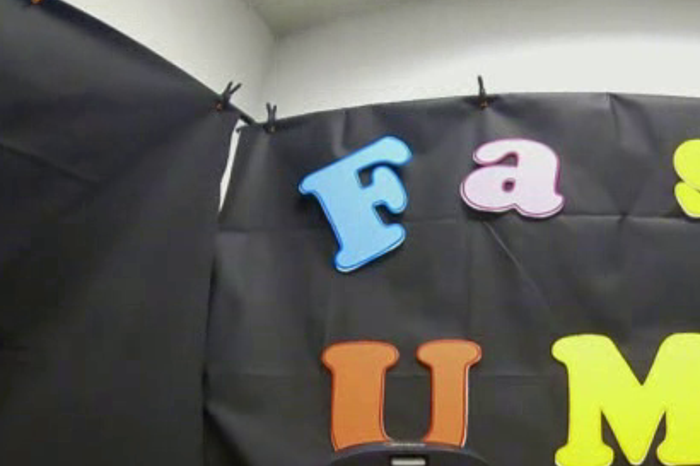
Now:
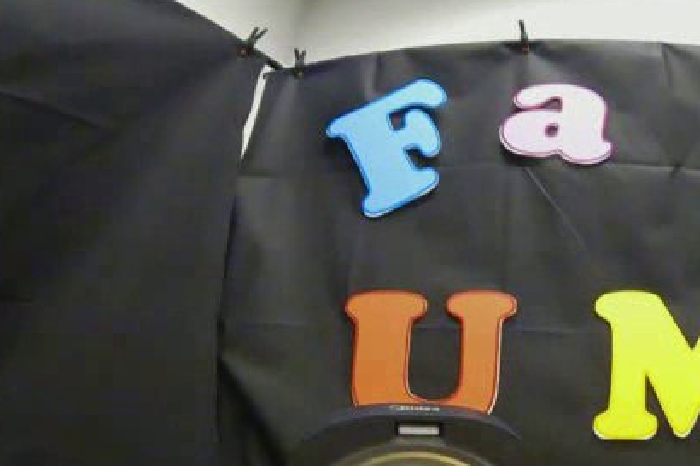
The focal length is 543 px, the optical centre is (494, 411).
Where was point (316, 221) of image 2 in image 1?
[292, 275]
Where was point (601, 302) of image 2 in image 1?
[558, 346]
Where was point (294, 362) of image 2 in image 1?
[276, 410]
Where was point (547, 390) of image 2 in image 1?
[511, 428]
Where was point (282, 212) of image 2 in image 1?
[260, 267]
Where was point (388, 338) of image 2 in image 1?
[363, 386]
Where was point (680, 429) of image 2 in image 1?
[634, 457]
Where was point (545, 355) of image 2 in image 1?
[508, 397]
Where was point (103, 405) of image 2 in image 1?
[99, 448]
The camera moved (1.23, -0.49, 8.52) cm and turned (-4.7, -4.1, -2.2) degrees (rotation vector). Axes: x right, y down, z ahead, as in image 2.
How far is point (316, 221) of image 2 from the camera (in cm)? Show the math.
In image 1: (292, 275)
Lens distortion: too large to triangulate
Depth by eye ≈ 97.2 cm
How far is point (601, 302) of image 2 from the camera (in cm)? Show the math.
In image 1: (558, 346)
Lens distortion: too large to triangulate
Depth by eye ≈ 93.4 cm
